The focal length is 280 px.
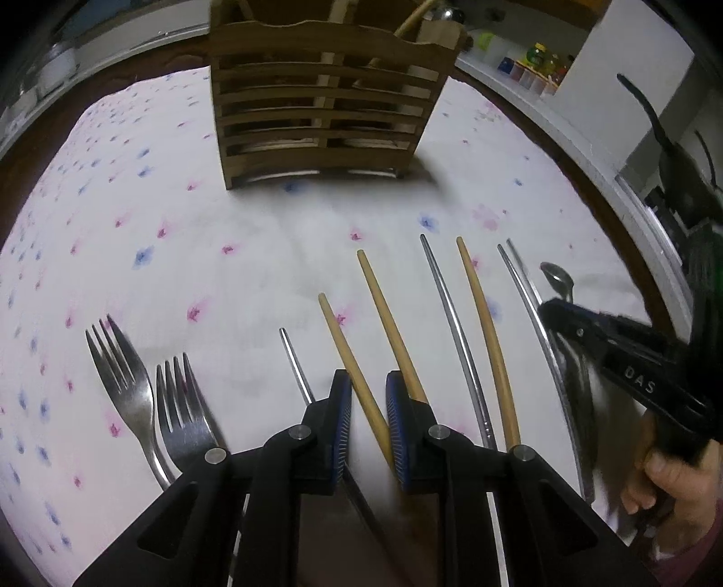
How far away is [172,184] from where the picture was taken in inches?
6.02

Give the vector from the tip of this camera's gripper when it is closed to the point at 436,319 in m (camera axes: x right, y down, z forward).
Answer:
(0.040, -0.028, 0.017)

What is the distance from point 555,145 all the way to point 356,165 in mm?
479

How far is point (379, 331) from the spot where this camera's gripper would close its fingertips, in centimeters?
2.5

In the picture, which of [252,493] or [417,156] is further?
[417,156]

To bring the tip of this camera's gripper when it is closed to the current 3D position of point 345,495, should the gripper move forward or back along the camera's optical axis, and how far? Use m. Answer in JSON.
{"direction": "back", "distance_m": 0.030}

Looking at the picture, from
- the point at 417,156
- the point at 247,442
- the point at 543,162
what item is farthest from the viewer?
the point at 543,162

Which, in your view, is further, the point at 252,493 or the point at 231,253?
the point at 231,253

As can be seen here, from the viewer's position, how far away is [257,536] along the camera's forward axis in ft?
0.132

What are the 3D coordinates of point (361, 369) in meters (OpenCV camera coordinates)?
(-0.001, 0.029, 0.127)

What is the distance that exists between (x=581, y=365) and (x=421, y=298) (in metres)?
0.135

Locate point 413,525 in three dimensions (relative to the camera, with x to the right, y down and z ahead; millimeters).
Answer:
(23, 100, 97)

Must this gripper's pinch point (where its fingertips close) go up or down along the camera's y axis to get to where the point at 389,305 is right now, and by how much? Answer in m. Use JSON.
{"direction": "up", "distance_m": 0.036}

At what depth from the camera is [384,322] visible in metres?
0.140

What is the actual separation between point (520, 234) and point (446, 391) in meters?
0.156

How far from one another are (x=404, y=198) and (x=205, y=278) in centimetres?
14.1

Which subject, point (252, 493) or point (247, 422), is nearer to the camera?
point (252, 493)

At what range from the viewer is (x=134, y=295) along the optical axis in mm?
114

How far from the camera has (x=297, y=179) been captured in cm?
17.4

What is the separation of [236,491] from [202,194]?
0.572 ft

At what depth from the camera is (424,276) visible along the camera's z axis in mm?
159

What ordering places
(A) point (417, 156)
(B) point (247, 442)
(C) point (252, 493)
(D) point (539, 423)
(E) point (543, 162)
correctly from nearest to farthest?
(C) point (252, 493) → (B) point (247, 442) → (D) point (539, 423) → (A) point (417, 156) → (E) point (543, 162)

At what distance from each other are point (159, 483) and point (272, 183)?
7.36 inches

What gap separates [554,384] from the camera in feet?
0.476

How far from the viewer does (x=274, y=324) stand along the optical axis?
0.127 m

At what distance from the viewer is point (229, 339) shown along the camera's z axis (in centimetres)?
11.9

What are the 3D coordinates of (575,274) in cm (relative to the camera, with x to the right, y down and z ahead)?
(19.5, -3.1, 20.2)
